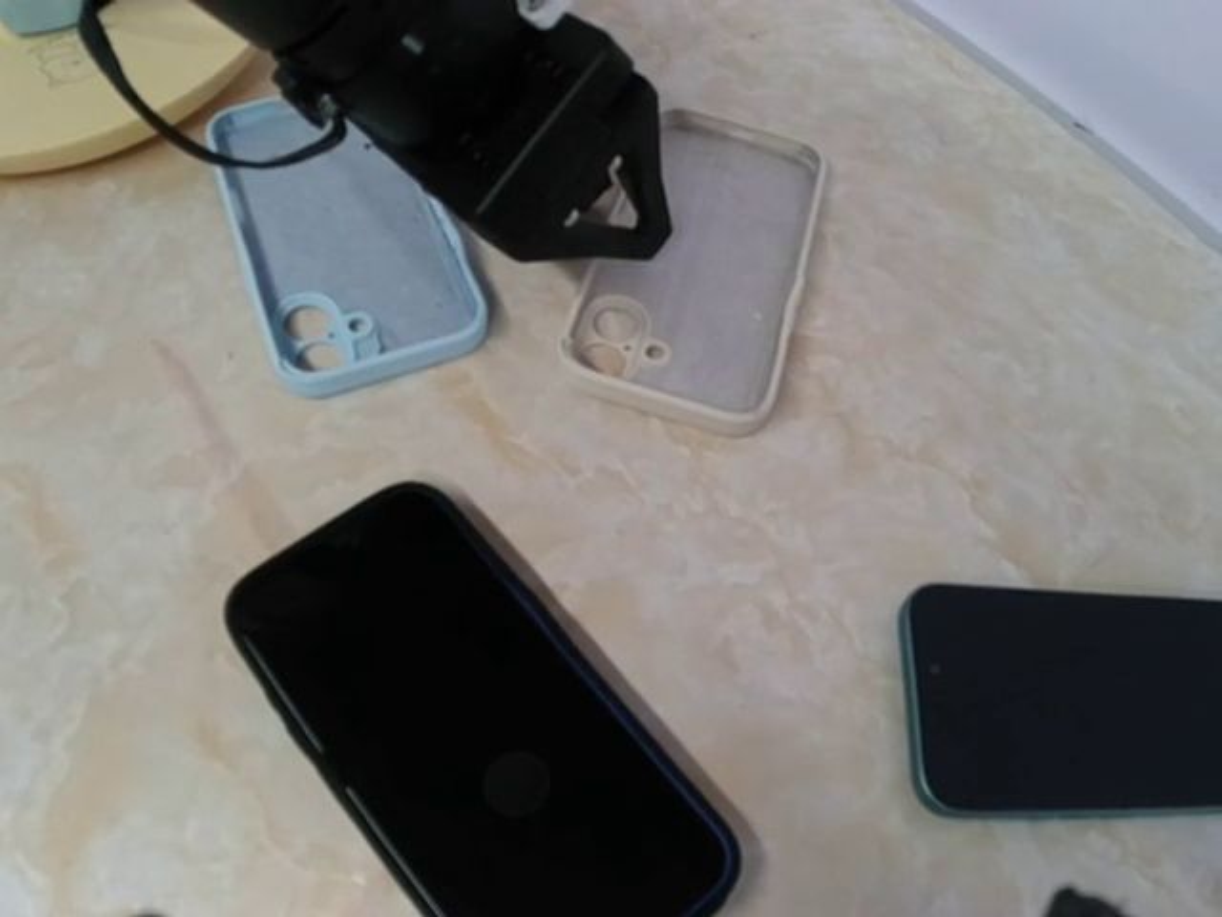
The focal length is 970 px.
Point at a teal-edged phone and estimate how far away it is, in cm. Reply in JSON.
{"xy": [1062, 705], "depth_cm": 27.0}
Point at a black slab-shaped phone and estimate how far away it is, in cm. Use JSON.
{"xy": [489, 765], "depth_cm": 25.0}
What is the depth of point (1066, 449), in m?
0.33
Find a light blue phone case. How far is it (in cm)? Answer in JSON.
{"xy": [363, 285], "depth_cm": 34.2}
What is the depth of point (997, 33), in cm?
48.0
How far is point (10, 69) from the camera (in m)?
0.40
